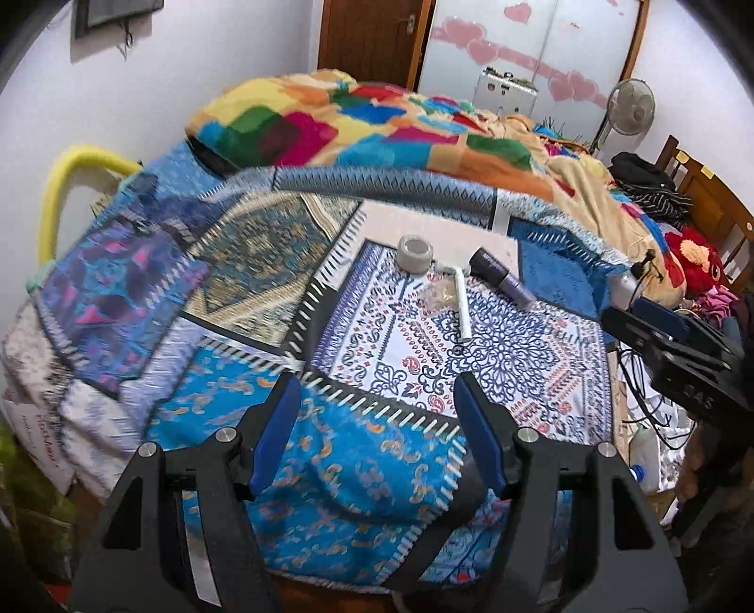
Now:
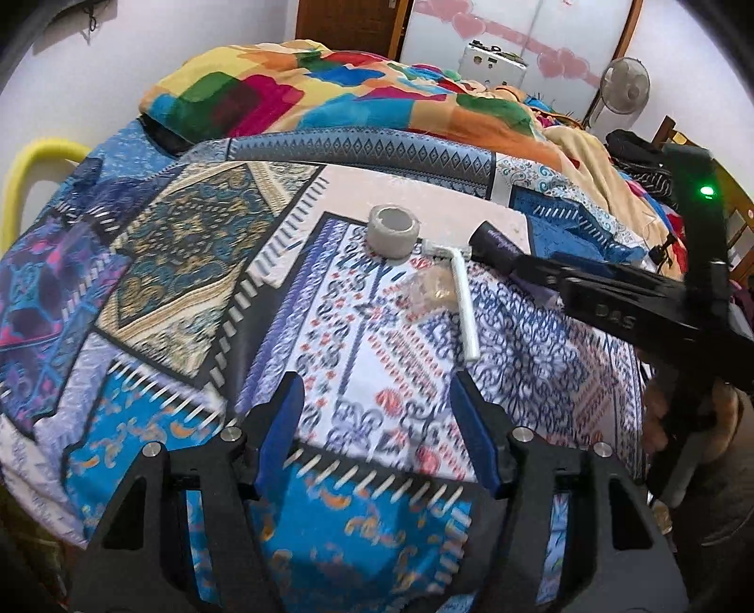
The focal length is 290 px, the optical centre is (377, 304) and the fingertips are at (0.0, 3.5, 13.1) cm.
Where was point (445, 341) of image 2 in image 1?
[449, 329]
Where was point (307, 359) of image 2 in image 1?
[358, 336]
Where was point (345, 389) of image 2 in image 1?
[382, 356]
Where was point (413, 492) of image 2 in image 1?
[426, 424]
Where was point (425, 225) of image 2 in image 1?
[437, 249]
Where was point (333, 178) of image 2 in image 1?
[369, 211]
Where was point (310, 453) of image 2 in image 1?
[359, 396]
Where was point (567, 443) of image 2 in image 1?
[539, 407]
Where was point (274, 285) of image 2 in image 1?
[334, 288]
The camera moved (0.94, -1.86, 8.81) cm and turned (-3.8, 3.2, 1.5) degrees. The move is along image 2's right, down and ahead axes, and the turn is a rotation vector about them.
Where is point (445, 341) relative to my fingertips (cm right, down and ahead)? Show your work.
Same point in image 1: (449, 329)
Lens distortion: small
With the camera's turn undone = (449, 329) rotated by (3.8, -3.2, -1.5) degrees = (432, 308)
Disparity in y = 308 − 341 = -33 px
Pixels from centre = 308 − 304 = 4 px
Depth = (focal length × move down − pixels from centre × move ahead) ÷ disparity = (290 × (-1.86) − 4 × 8.81) ÷ (-33) = (-539.4 − 35.24) ÷ (-33) = -574.64 ÷ (-33) = 17.4 cm
Right of the camera = (x − centre x) × depth ÷ focal length = (445 − 377) × 17.4 ÷ 290 = 4.1 cm
Down from the camera = (y − centre y) × depth ÷ focal length = (341 − 304) × 17.4 ÷ 290 = 2.2 cm
From the fingertips = (right, down, depth) − fingertips = (4.1, 2.2, 17.4) − (0.0, 3.5, 13.1) = (4.1, -1.3, 4.3) cm
If I closed now, would that point be between the fingertips? no
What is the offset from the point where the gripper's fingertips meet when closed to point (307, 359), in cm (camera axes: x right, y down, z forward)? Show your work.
Same point in image 1: (358, 336)
Lens distortion: small
With the camera's turn undone = (358, 336) rotated by (3.8, -3.2, -1.5) degrees = (342, 317)
Disparity in y = 317 − 359 = -42 px
Pixels from centre = 317 − 304 = 13 px
Depth = (focal length × move down − pixels from centre × move ahead) ÷ disparity = (290 × (-1.86) − 13 × 8.81) ÷ (-42) = (-539.4 − 114.53) ÷ (-42) = -653.93 ÷ (-42) = 15.6 cm
Right of the camera ≈ -3.9 cm
Down from the camera ≈ 3.1 cm
From the fingertips = (right, down, depth) − fingertips = (-3.9, 3.1, 15.6) − (0.0, 3.5, 13.1) = (-3.9, -0.4, 2.5) cm
If I closed now, would that point be between the fingertips? no
